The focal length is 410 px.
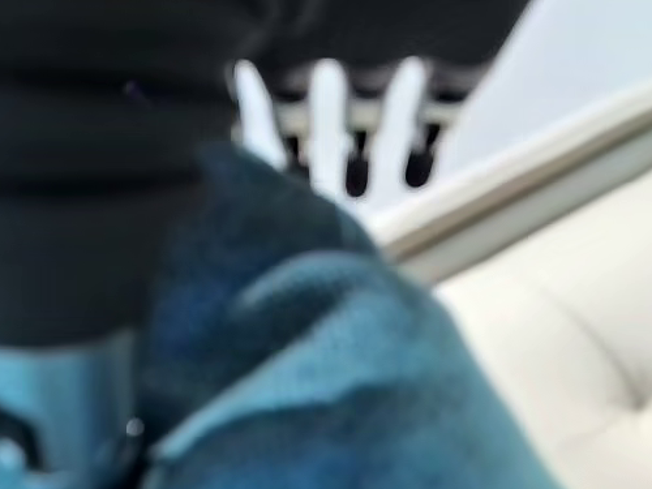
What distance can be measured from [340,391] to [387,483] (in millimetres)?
19

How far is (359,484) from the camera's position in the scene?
0.077 metres

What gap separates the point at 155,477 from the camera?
0.075 m

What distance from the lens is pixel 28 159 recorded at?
0.050 metres

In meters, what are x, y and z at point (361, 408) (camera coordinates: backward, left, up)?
(-0.082, -0.007, -0.033)

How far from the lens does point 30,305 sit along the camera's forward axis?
0.057 metres

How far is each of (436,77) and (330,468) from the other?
9.2 cm

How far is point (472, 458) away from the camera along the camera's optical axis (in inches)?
3.31

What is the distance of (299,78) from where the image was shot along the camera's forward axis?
110 mm

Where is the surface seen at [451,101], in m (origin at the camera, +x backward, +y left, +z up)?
(-0.120, -0.036, 0.041)

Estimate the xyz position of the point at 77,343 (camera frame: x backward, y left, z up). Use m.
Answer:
(-0.061, 0.037, -0.015)

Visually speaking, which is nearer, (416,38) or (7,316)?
(7,316)

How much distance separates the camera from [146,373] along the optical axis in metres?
0.084

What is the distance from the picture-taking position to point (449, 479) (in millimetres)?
81

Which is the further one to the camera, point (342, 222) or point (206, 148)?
point (342, 222)

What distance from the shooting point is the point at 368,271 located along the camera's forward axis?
0.305 feet

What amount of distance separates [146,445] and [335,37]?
0.304ft

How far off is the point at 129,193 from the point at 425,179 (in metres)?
0.113

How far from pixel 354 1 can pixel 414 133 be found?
5.8 cm

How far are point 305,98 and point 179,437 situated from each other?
0.094 metres

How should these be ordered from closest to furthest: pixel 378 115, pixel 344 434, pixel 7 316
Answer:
pixel 7 316 < pixel 344 434 < pixel 378 115

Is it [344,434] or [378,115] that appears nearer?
[344,434]

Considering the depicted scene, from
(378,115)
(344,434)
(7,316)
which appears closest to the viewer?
(7,316)
